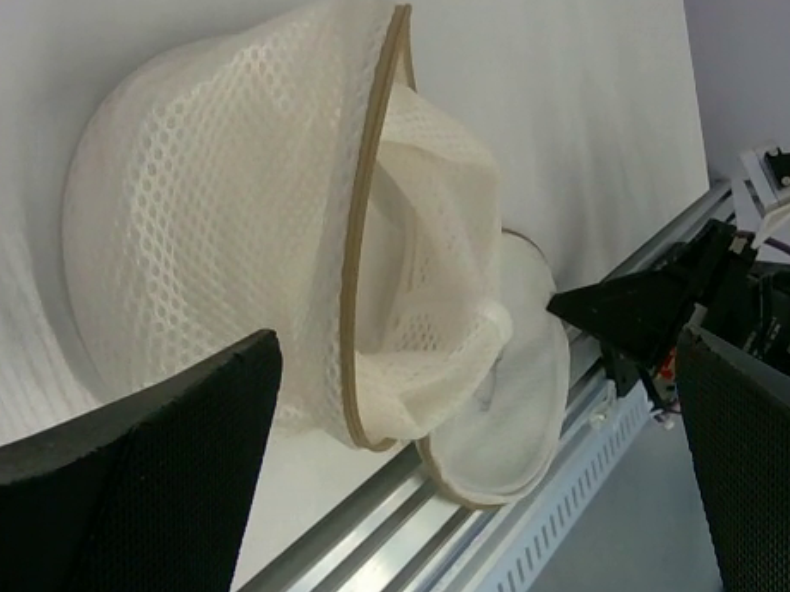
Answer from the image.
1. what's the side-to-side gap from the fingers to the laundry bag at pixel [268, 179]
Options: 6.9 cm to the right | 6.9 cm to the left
6.9 cm to the left
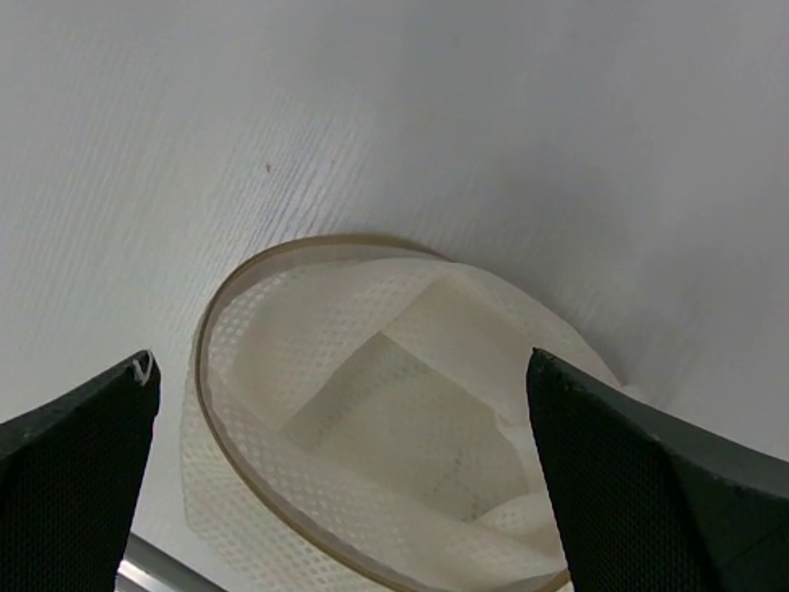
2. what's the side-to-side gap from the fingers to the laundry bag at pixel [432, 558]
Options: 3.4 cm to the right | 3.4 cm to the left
3.4 cm to the right
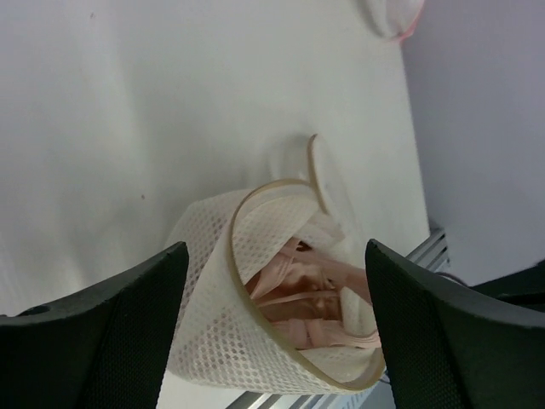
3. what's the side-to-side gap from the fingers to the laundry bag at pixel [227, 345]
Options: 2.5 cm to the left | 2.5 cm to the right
2.5 cm to the left
